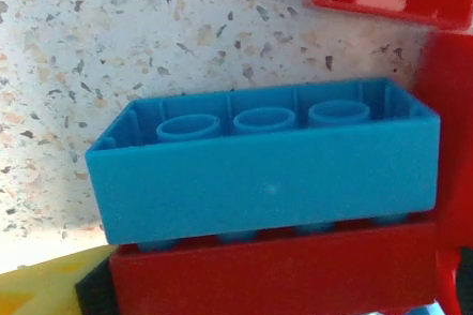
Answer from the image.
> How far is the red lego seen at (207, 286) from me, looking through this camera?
approximately 8.2 centimeters
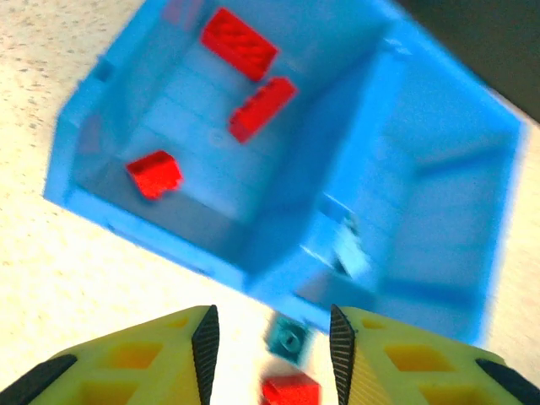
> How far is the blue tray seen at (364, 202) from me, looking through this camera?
approximately 34.5 centimeters
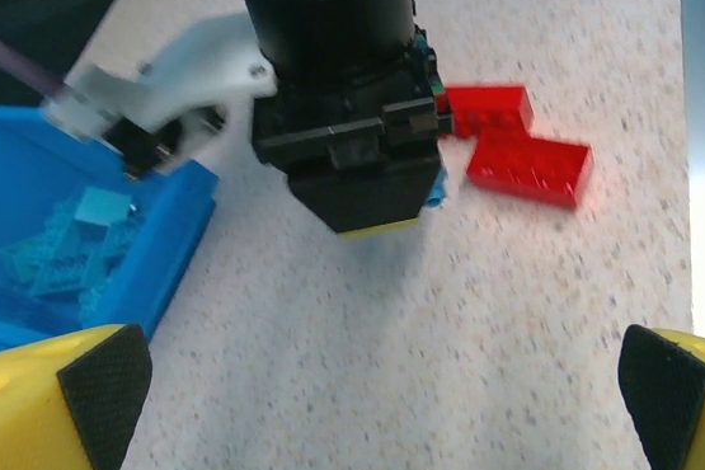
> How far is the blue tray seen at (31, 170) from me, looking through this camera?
approximately 46.7 centimeters
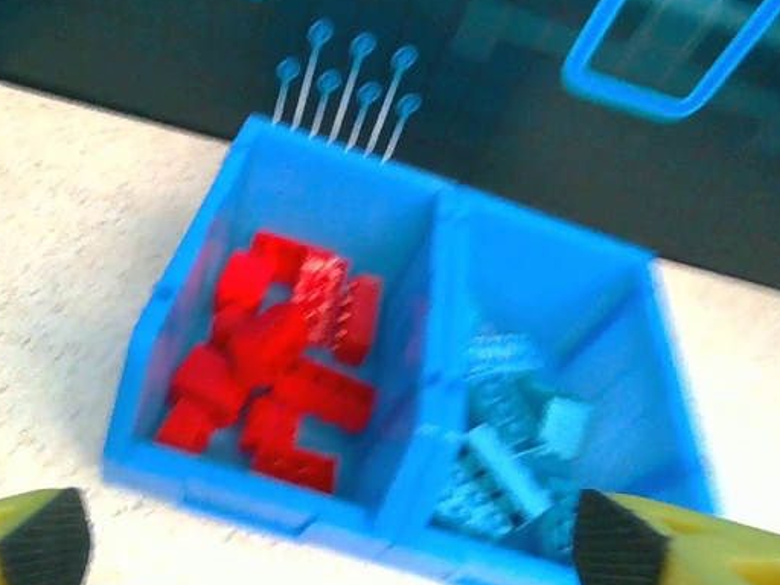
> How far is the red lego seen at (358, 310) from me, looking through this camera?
approximately 42.3 centimeters
